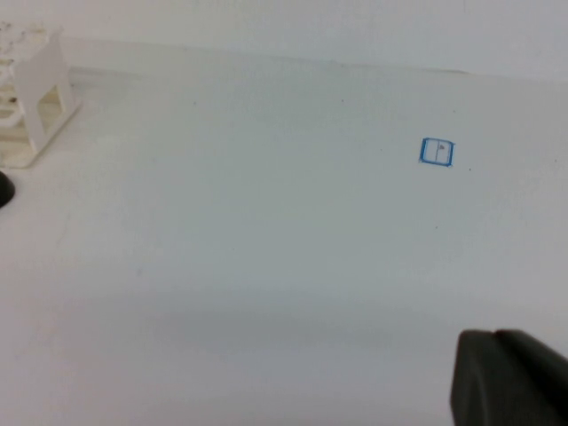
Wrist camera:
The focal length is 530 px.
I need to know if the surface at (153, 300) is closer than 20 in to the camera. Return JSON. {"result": true}
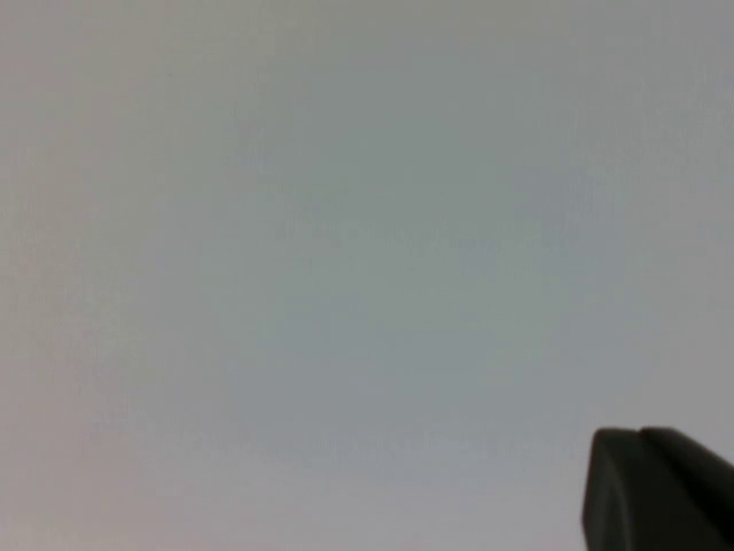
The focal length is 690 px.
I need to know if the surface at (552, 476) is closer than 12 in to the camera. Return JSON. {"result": false}
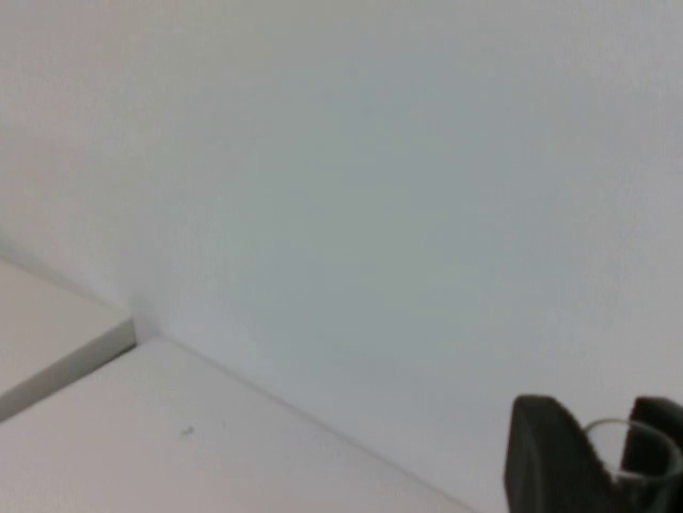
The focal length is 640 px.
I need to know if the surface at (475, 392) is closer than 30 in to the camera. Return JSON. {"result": true}
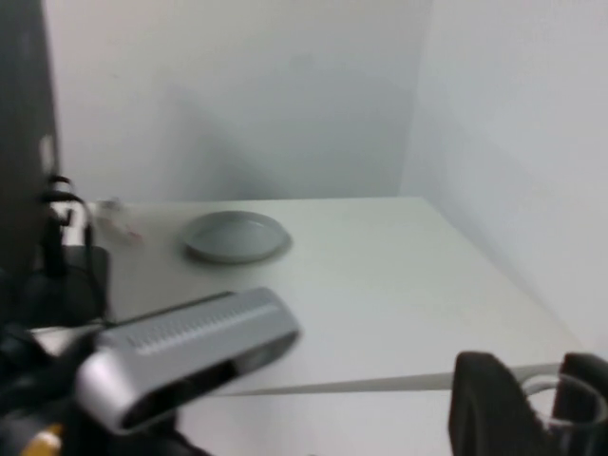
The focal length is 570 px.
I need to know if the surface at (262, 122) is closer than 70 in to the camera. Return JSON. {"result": true}
